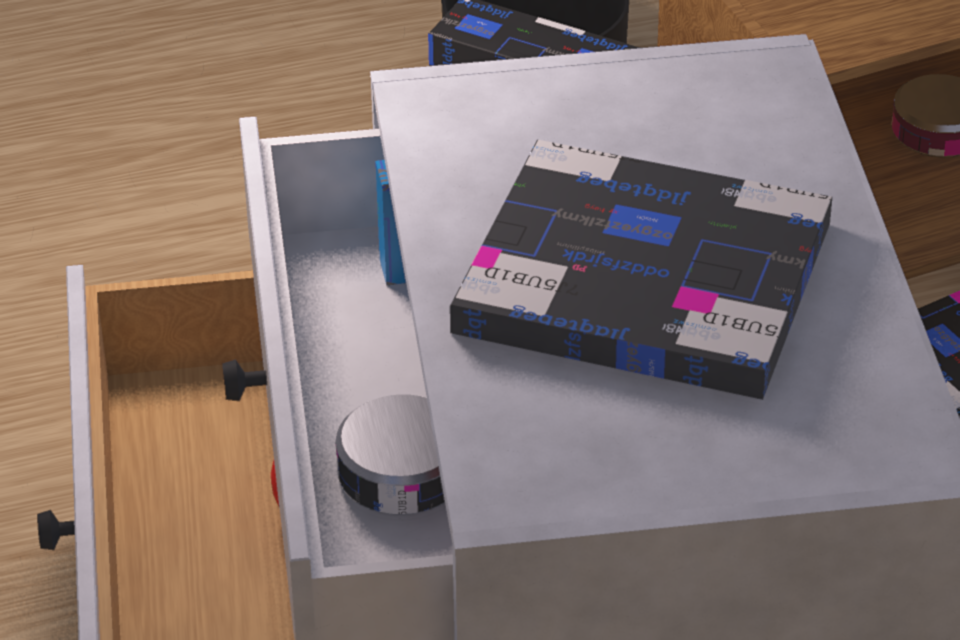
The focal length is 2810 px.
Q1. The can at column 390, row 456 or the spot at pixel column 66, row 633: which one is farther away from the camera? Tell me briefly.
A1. That's the spot at pixel column 66, row 633.

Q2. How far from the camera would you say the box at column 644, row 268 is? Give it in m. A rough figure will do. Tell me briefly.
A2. Roughly 1.8 m from the viewpoint.

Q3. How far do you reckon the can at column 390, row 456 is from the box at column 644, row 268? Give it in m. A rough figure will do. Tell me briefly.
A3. Best guess: 0.2 m.

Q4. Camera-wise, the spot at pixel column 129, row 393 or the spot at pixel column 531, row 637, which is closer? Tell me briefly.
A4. Pretty sure it's the spot at pixel column 531, row 637.

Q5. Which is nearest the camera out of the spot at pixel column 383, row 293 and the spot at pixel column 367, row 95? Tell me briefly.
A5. The closer one is the spot at pixel column 383, row 293.

